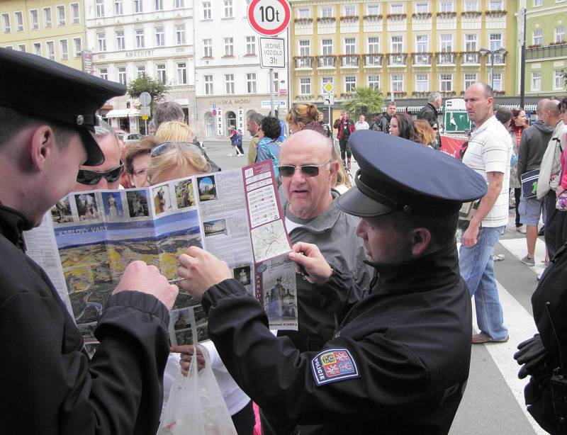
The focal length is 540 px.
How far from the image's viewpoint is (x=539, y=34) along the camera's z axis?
4822 centimetres

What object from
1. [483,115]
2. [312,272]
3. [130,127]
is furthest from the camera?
[130,127]

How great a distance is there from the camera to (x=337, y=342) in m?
1.49

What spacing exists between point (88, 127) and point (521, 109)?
1224 cm

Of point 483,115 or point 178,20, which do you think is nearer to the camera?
point 483,115

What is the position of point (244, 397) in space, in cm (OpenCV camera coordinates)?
(-17, 80, 237)

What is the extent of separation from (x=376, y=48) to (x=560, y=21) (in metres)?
16.3

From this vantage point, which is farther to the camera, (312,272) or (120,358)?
(312,272)

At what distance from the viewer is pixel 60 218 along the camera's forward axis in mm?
1632

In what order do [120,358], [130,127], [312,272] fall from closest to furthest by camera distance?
1. [120,358]
2. [312,272]
3. [130,127]

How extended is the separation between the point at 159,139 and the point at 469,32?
54.8 meters

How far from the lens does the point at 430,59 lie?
52281mm

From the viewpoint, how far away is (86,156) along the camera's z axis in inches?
53.6

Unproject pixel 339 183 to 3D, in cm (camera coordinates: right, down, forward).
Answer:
(38, -23, 361)

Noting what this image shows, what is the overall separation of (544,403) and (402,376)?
1119mm

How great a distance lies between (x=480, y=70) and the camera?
52188 mm

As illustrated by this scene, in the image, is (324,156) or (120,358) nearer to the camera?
(120,358)

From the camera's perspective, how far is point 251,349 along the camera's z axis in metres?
1.45

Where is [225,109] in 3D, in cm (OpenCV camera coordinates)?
(-575, -1075, 5325)

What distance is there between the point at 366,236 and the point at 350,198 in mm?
129

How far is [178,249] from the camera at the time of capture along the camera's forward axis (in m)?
1.66

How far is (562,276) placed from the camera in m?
2.00

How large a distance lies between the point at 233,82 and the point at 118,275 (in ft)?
174
